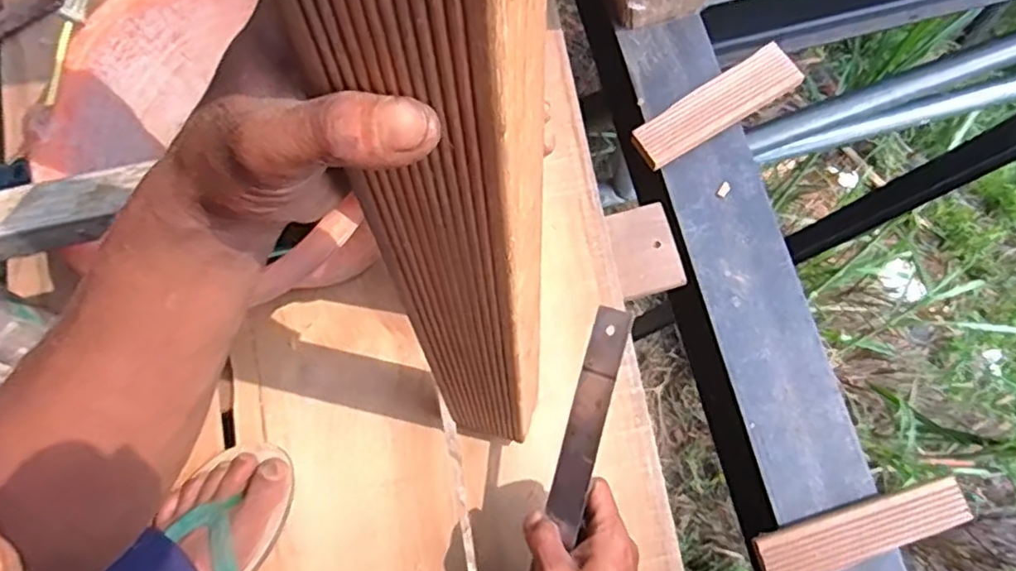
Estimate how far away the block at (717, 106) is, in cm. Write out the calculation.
Opposite edges: (641, 153), (791, 60)
True size ~ 19.1 cm
Apparent size = sqrt((791 - 641)**2 + (153 - 60)**2) = 176 px
Focal length ~ 650 px
Depth = focal length * true size / apparent size = 650 * 19.1 / 176 = 70.5 cm
